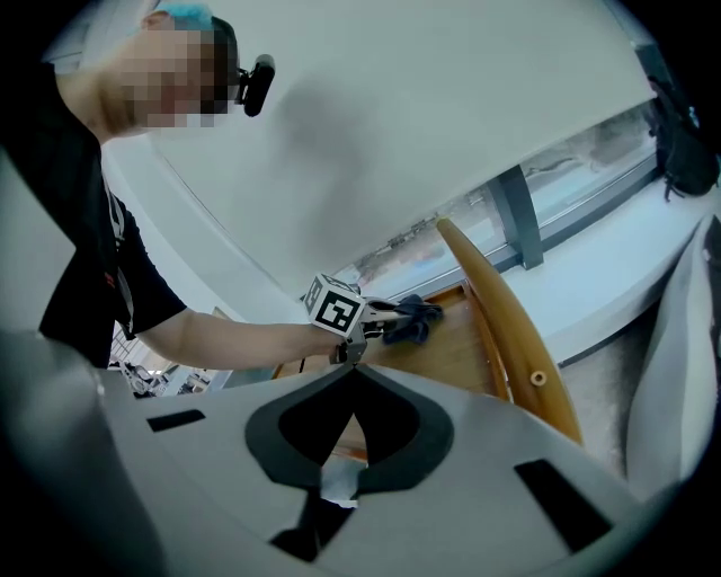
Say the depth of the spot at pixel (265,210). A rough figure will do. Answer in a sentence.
It's about 525 mm away.

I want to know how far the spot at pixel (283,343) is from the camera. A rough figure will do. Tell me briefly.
Close to 238 mm.

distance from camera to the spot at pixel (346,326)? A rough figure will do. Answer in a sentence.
The spot at pixel (346,326) sits about 254 mm away.

